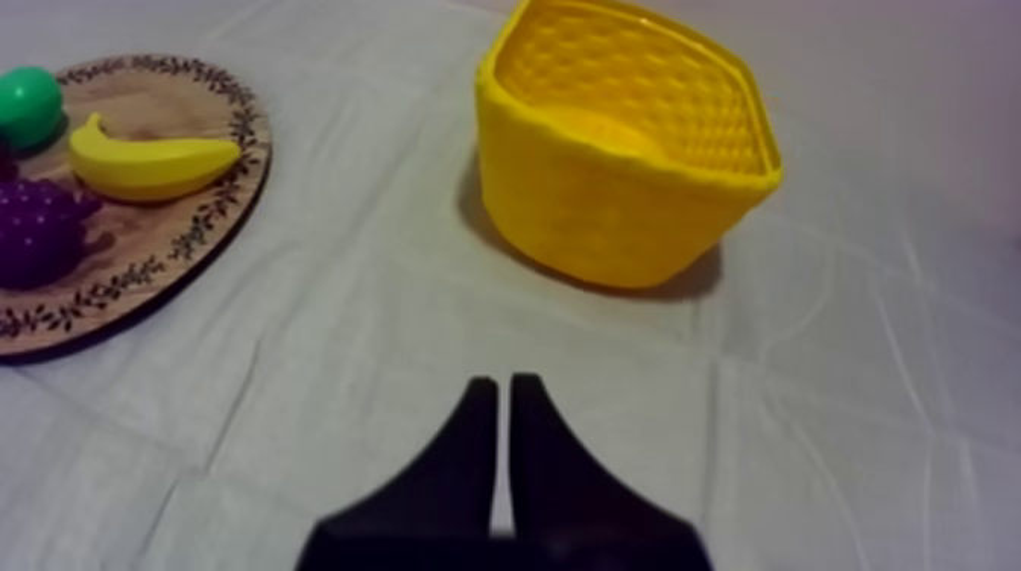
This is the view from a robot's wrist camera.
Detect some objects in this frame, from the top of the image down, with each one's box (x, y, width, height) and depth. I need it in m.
1. yellow plastic basket: [476, 0, 305, 289], 0.460 m
2. round wooden board: [0, 55, 270, 306], 0.279 m
3. yellow toy banana: [70, 114, 172, 88], 0.286 m
4. purple toy grapes: [0, 179, 102, 111], 0.235 m

